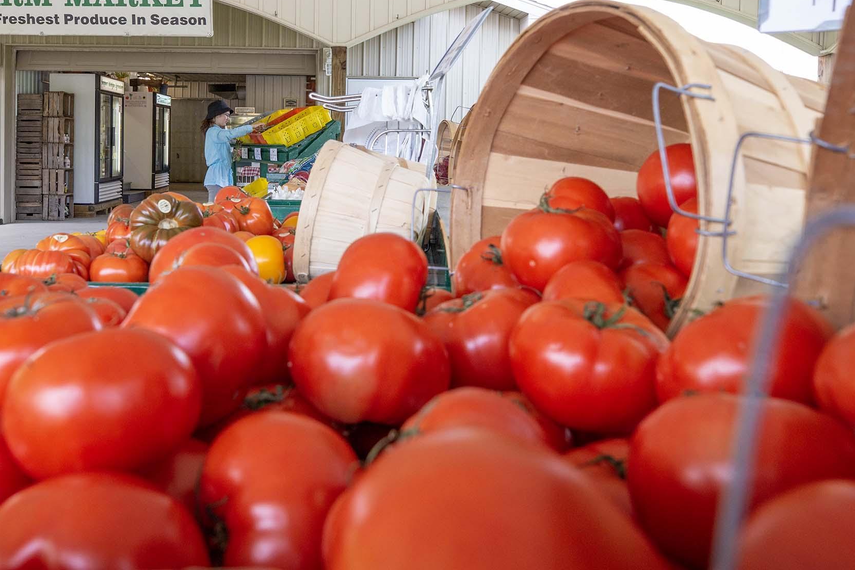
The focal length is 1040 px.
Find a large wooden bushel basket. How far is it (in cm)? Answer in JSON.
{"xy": [614, 133], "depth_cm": 121.7}
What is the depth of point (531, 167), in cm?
122.1
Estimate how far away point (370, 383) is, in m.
0.981
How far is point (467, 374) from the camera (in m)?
1.031
